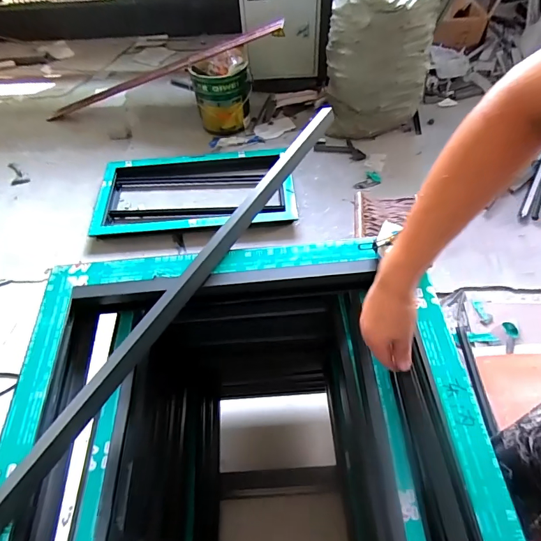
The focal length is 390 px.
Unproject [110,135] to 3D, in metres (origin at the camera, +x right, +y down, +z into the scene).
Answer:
(-0.920, -0.777, 2.261)

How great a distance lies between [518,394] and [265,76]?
2.001 metres

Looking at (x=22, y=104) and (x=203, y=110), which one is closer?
(x=203, y=110)

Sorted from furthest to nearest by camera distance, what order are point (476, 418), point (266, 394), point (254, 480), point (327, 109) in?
point (266, 394) → point (254, 480) → point (327, 109) → point (476, 418)

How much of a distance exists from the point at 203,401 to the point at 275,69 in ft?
6.233

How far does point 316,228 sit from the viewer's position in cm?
175.9

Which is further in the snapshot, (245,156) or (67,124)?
(67,124)

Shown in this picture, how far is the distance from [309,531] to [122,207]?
1.519 metres

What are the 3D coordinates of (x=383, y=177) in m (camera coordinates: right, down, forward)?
(0.562, -0.467, 1.961)

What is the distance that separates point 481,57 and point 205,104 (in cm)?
167.9

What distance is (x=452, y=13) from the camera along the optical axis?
2334mm

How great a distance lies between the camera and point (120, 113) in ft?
8.001

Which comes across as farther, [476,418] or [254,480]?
[254,480]

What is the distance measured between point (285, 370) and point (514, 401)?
0.761 m

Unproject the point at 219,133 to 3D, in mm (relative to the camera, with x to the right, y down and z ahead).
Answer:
(-289, -785, 2242)

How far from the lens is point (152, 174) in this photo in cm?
195.4

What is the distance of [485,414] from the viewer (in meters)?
1.262

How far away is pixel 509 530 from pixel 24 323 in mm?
1729

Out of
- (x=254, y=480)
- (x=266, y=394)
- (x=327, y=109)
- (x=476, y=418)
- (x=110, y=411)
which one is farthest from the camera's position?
(x=266, y=394)

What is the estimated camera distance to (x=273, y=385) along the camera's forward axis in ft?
3.793

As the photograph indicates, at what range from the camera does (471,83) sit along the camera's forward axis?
2.287 metres

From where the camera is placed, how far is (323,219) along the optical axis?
1.794 meters

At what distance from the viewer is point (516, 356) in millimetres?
1307
